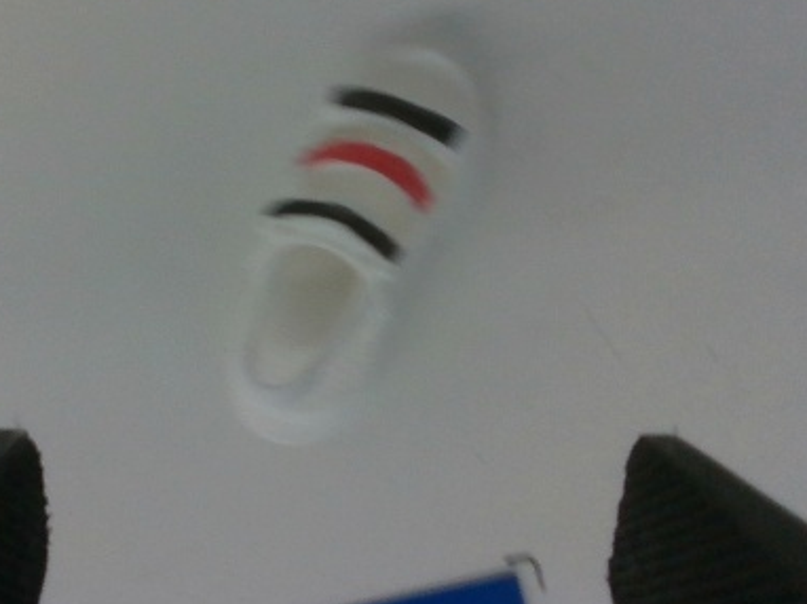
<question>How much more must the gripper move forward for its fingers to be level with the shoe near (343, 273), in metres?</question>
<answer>0.171 m</answer>
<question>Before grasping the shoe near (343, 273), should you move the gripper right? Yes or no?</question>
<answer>yes</answer>
